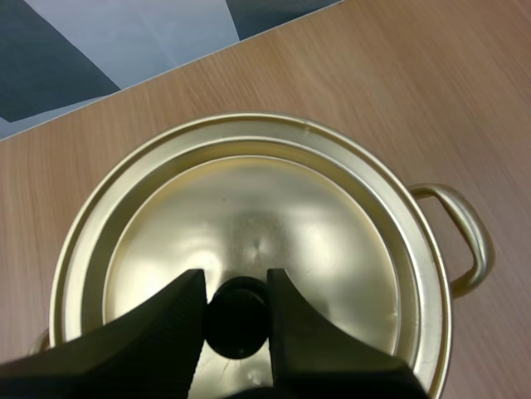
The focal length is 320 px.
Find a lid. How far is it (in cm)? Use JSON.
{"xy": [236, 194], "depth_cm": 15.4}
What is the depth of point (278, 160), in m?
0.154
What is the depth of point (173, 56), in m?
0.324
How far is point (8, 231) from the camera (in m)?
0.282
